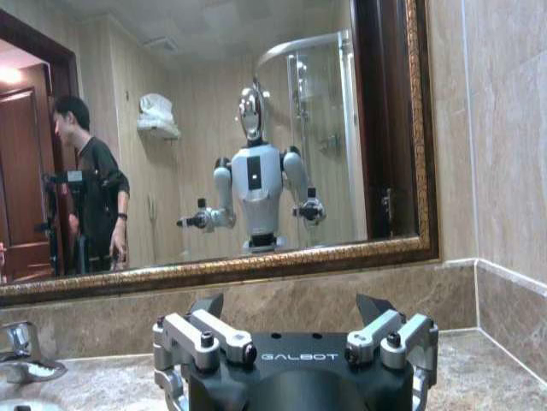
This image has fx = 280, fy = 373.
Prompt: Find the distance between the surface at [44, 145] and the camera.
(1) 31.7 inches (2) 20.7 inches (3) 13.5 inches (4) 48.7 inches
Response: (4)

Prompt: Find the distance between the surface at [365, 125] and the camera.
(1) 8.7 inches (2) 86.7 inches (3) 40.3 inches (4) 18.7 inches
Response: (3)

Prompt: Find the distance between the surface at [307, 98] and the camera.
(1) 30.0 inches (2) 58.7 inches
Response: (2)

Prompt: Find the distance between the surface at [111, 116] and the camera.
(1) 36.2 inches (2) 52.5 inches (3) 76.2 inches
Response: (2)

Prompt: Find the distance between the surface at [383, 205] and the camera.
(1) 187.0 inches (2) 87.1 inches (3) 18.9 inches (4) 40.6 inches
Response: (4)

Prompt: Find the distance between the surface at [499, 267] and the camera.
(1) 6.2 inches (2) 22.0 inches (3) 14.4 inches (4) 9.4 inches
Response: (2)

